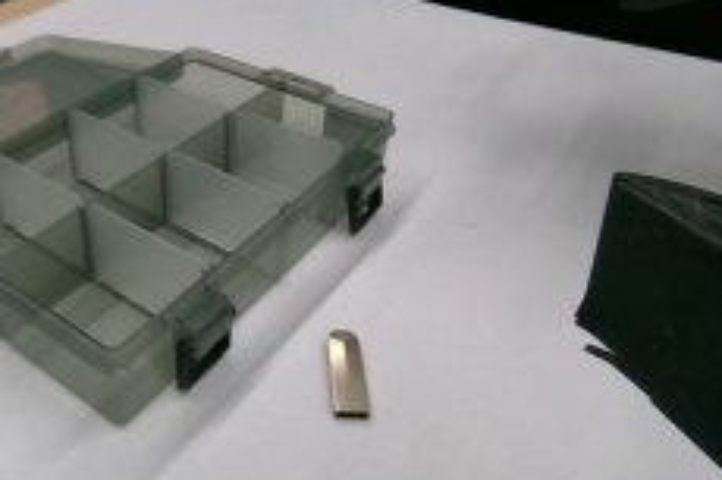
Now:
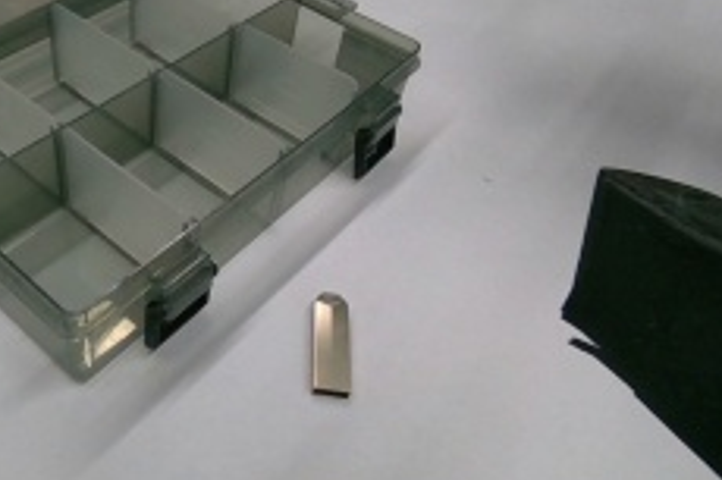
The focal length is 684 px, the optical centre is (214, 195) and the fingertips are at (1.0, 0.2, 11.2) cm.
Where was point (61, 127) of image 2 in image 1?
[86, 203]
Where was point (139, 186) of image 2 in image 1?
[160, 244]
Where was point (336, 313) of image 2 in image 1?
[348, 346]
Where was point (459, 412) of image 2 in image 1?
[474, 423]
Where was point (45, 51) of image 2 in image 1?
[63, 154]
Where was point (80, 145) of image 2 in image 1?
[104, 217]
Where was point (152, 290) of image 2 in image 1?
[179, 329]
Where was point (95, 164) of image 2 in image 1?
[119, 232]
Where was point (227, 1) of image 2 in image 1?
[220, 95]
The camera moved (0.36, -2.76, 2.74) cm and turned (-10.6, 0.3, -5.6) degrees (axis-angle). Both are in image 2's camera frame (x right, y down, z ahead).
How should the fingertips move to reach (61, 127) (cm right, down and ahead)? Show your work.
In image 1: (86, 203)
Lens distortion: small
Corrected for the turn = (86, 203) rotated by (10.6, -0.3, 5.6) degrees = (86, 62)
Disparity in y = 62 - 127 = -65 px
Pixels from centre = 62 - 195 = -133 px
Depth = (focal length * move down - pixels from centre * move ahead) / disparity = (684 * (-2.76) - (-133) * 2.74) / (-65) = (-1887.84 - (-364.42)) / (-65) = -1523.42 / (-65) = 23.4 cm
Right of the camera = (x - centre x) * depth / focal length = (61 - 214) * 23.4 / 684 = -5.2 cm
Down from the camera = (y - centre y) * depth / focal length = (127 - 195) * 23.4 / 684 = -2.3 cm
From the fingertips = (right, down, depth) - fingertips = (-5.2, -2.3, 23.4) - (1.0, 0.2, 11.2) = (-6.2, -2.5, 12.2) cm
Between the fingers? no
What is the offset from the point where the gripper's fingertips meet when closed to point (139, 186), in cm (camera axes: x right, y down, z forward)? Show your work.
In image 1: (160, 244)
Lens distortion: small
Corrected for the turn = (160, 244) rotated by (10.6, -0.3, 5.6) degrees = (158, 112)
Disparity in y = 112 - 186 = -74 px
Pixels from centre = 112 - 195 = -83 px
Depth = (focal length * move down - pixels from centre * move ahead) / disparity = (684 * (-2.76) - (-83) * 2.74) / (-74) = (-1887.84 - (-227.42)) / (-74) = -1660.42 / (-74) = 22.4 cm
Right of the camera = (x - centre x) * depth / focal length = (139 - 214) * 22.4 / 684 = -2.5 cm
Down from the camera = (y - centre y) * depth / focal length = (186 - 195) * 22.4 / 684 = -0.3 cm
From the fingertips = (right, down, depth) - fingertips = (-2.5, -0.3, 22.4) - (1.0, 0.2, 11.2) = (-3.5, -0.5, 11.2) cm
Between the fingers? no
